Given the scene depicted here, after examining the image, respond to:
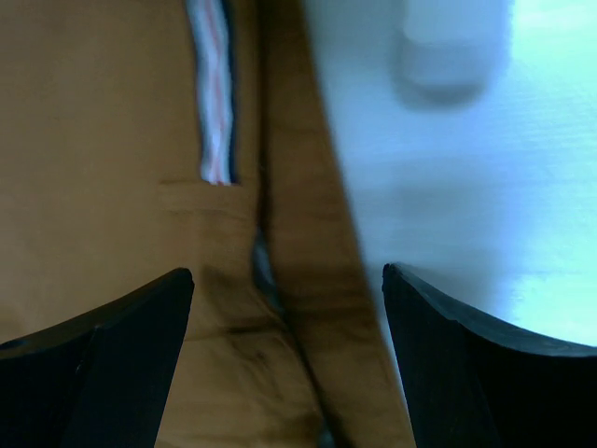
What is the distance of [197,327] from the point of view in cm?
17.8

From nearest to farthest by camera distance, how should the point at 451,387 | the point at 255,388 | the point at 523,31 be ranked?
the point at 451,387, the point at 523,31, the point at 255,388

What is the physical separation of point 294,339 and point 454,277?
7.6cm

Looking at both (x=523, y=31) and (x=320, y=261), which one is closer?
(x=523, y=31)

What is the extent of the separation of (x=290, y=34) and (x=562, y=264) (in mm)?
130

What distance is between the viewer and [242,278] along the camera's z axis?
16.4cm

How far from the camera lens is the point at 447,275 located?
0.14 m

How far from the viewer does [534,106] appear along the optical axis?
0.12 metres

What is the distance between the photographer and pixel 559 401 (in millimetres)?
52

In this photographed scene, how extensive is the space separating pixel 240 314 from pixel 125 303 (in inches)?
2.83

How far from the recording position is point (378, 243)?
0.502 ft

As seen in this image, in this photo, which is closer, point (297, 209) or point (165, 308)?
point (165, 308)

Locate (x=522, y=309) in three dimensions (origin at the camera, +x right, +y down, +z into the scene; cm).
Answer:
(8.4, 3.1, 13.8)

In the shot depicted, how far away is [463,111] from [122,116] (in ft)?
0.48

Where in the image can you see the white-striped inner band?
[210, 93]

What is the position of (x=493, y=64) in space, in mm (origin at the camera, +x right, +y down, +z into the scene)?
(65, -54, 122)

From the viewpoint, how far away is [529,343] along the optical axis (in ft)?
0.23

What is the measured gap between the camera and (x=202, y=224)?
16.6cm
